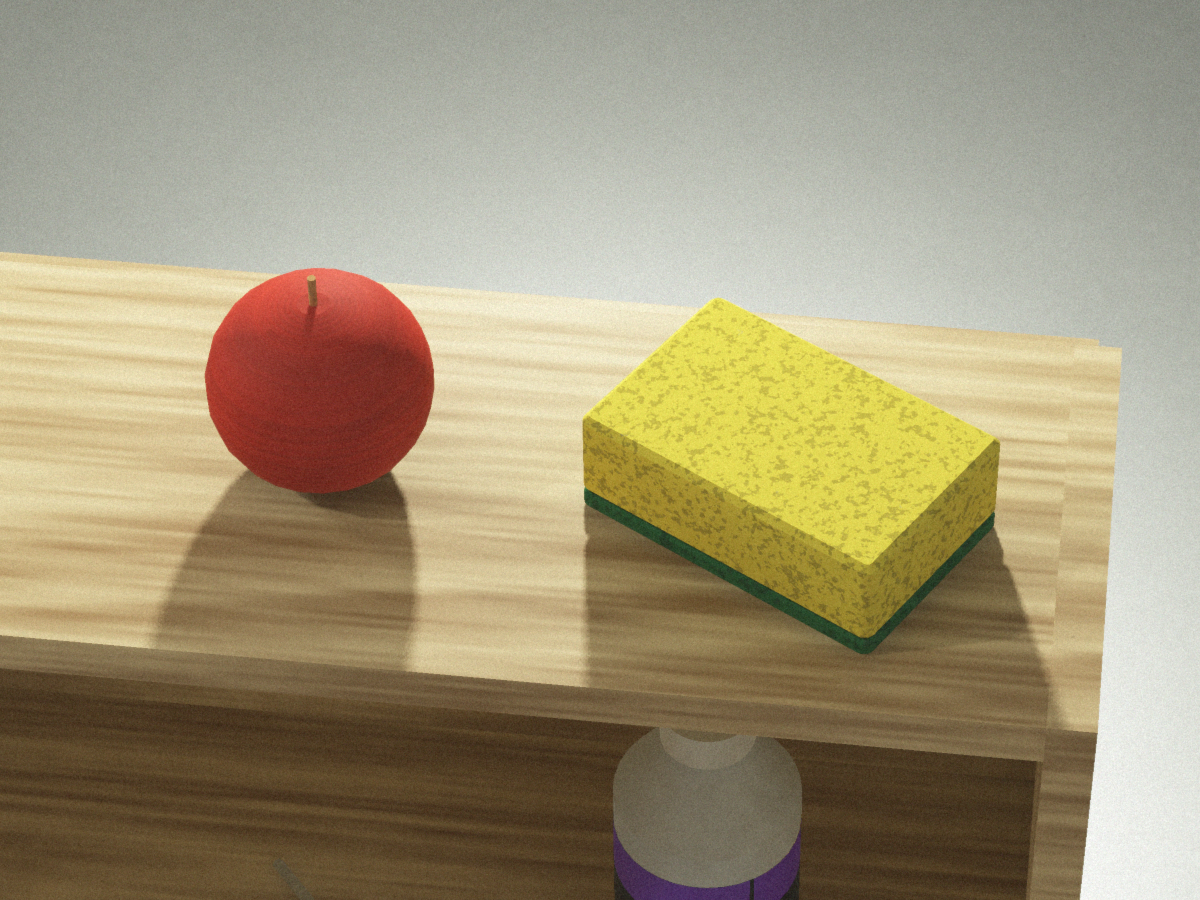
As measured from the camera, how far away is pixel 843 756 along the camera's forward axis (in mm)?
1459

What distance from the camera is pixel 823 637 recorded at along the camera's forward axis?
1223mm

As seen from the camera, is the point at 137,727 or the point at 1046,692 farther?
the point at 137,727

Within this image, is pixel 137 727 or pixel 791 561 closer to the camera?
pixel 791 561

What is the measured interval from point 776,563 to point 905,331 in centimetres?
12.7

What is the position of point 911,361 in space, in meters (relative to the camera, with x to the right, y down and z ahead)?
(0.096, -0.027, 1.304)

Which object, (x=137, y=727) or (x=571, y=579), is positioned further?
(x=137, y=727)

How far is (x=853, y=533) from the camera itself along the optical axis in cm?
120.2

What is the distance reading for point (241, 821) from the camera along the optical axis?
144.6cm

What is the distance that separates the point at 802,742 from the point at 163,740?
22.3 centimetres

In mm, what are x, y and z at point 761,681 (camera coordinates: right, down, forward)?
(46, 66, 1212)

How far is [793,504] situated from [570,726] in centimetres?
27.6

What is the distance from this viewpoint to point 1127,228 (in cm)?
198.3

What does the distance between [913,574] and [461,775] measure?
0.289 metres

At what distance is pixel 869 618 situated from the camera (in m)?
1.207

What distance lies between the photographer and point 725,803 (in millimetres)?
1312

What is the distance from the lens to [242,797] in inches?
57.24

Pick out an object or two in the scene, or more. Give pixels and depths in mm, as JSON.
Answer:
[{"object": "sponge", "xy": [790, 473], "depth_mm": 1220}]
